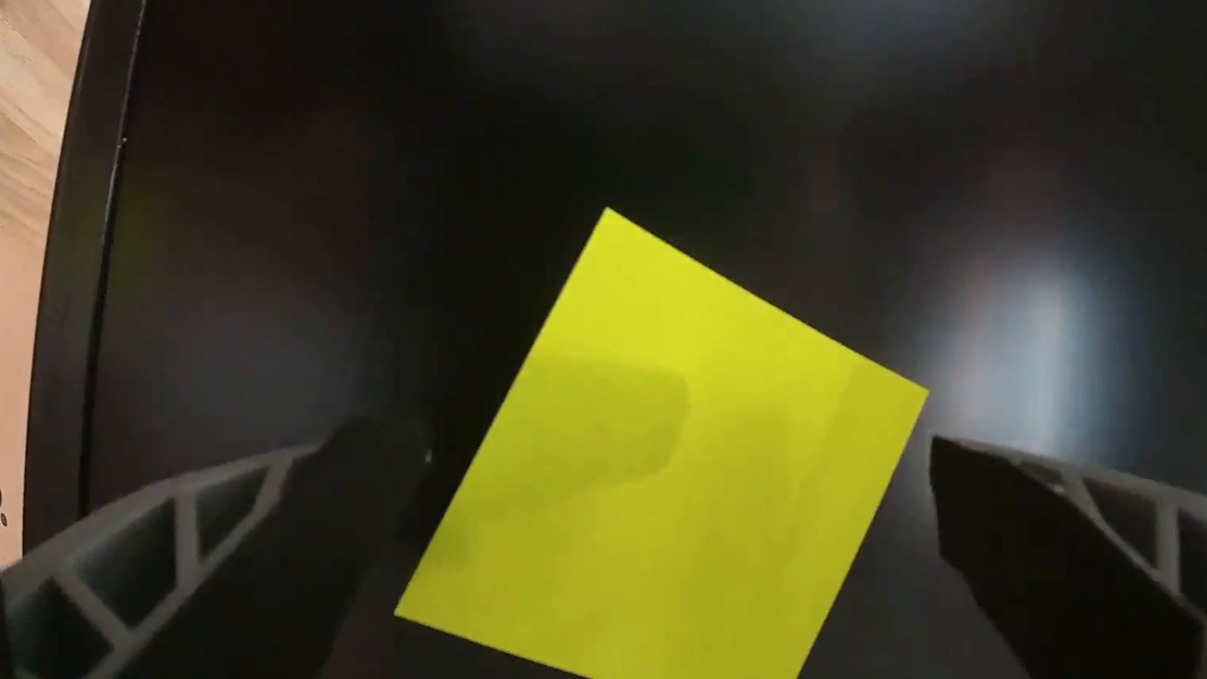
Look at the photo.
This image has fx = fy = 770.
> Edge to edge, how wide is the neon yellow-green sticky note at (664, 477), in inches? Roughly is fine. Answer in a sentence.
The width across the neon yellow-green sticky note at (664, 477) works out to 3in.
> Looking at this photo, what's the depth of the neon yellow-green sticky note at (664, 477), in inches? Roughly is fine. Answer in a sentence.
Looking through the camera, the neon yellow-green sticky note at (664, 477) is about 6in away.
